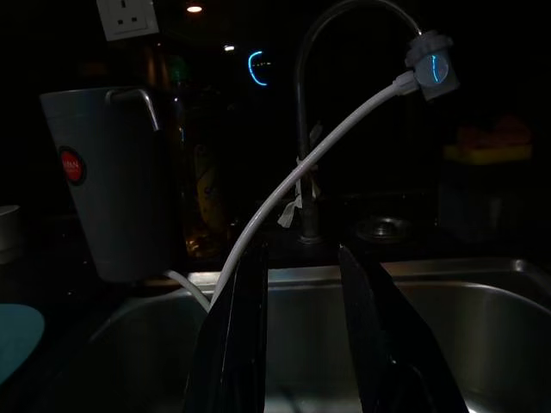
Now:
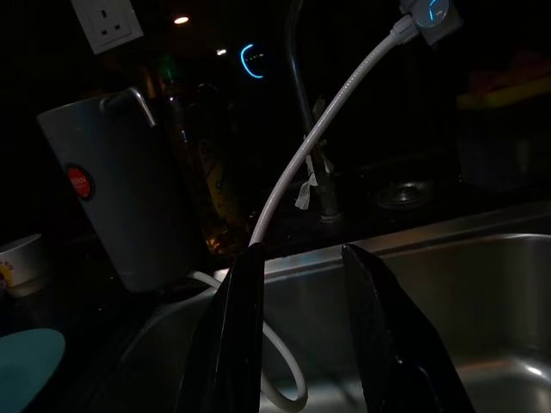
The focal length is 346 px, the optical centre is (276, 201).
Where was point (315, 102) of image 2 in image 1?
[313, 127]
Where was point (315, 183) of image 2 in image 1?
[300, 205]
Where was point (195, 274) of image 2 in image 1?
[169, 273]
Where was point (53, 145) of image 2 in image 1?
[51, 126]
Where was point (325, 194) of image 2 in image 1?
[308, 217]
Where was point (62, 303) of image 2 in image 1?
[30, 280]
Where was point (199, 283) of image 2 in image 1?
[172, 282]
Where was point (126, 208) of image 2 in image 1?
[114, 199]
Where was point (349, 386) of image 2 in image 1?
[301, 402]
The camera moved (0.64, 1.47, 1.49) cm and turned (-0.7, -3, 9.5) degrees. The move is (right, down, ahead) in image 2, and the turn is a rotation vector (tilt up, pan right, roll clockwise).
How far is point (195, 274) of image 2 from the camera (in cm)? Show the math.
Same point in image 1: (169, 273)
Lens distortion: small
Without the rotation = (169, 273) rotated by (0.7, 3, -9.5) degrees = (201, 283)
Shift in y = 283 - 274 = 9 px, too small to triangulate
Depth ≈ 44.8 cm
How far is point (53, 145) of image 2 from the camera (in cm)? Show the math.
Same point in image 1: (51, 126)
Lens distortion: small
Without the rotation = (51, 126) rotated by (0.7, 3, -9.5) degrees = (66, 160)
Shift in y = 160 - 145 = 15 px
Pixels from centre = 160 - 201 = -41 px
Depth = (focal length · move down - pixels from centre · move ahead) / shift = (346 · 1.47 - (-41) · 1.49) / 15 = (508.62 - (-61.09)) / 15 = 569.71 / 15 = 38.0 cm
